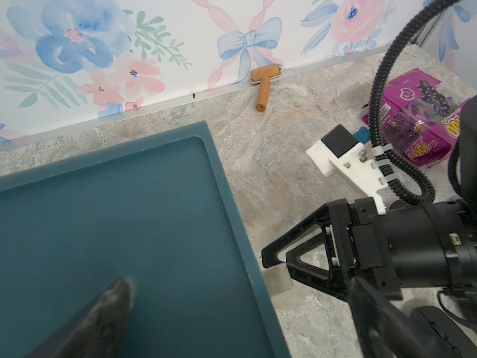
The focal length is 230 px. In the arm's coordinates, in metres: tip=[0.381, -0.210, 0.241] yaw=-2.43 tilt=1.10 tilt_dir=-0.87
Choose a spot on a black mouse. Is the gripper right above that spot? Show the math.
Black mouse: at (430, 319)
Going straight down, the gripper lands at: (241, 289)
Error right in the image ~ 0.224 m
Error up in the image ~ -0.002 m
Image right, in the arm's axes = (cos(yaw), sin(yaw)) = (cos(-2.43), sin(-2.43)) = (-0.757, -0.653)
Image up, in the arm's axes = (-sin(yaw), cos(yaw)) = (0.653, -0.757)
Move = error right * image right + error up * image up = 0.224 * (-0.757, -0.653) + (-0.002) * (0.653, -0.757) = (-0.171, -0.145) m
Target = tip + move = (0.381, -0.210) + (-0.171, -0.145) = (0.210, -0.355) m
Length of the move = sqrt((-0.171)**2 + (-0.145)**2) = 0.224 m
Lined up (within 0.02 m)? 0.224 >= 0.02, so no
